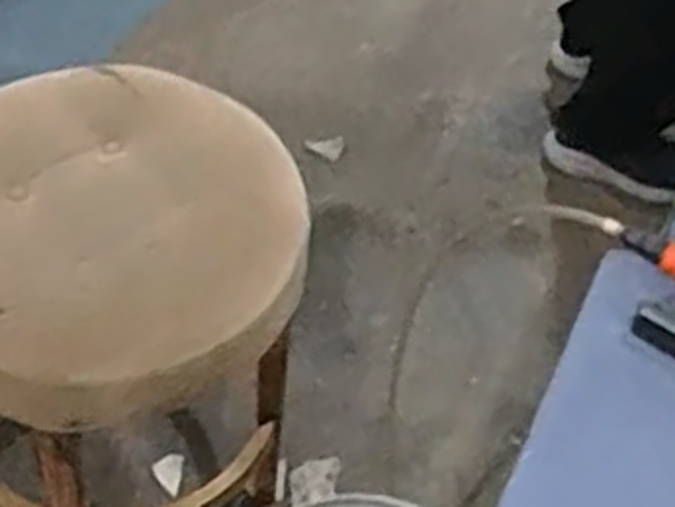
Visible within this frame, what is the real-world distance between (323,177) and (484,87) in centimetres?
37.8

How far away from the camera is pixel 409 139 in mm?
2156

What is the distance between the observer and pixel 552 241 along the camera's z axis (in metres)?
2.055

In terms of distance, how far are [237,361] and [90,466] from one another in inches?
22.55

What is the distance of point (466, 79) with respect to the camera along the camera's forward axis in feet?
7.276

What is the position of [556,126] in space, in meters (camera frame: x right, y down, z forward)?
(0.391, -0.227, 2.133)

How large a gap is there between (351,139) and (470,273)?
325 millimetres

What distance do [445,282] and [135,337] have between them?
938 mm

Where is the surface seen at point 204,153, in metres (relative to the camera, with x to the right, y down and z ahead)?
(-0.145, -0.109, 1.271)

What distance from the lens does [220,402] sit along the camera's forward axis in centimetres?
166.5

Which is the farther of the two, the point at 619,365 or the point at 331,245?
the point at 331,245

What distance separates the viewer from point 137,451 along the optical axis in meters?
1.667

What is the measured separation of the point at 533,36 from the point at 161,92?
43.36 inches

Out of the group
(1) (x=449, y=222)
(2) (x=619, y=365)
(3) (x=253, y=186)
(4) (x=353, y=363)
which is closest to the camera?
(2) (x=619, y=365)

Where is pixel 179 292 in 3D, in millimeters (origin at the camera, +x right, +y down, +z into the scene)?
(-161, 40, 1176)

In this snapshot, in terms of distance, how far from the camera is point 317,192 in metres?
2.047

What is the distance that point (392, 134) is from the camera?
2151mm

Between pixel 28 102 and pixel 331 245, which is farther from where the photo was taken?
pixel 331 245

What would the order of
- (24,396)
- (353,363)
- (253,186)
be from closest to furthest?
1. (24,396)
2. (253,186)
3. (353,363)

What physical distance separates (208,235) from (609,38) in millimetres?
1133

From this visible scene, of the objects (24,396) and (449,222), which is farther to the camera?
(449,222)

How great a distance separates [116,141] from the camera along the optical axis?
1.289 meters

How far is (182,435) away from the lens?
5.498ft
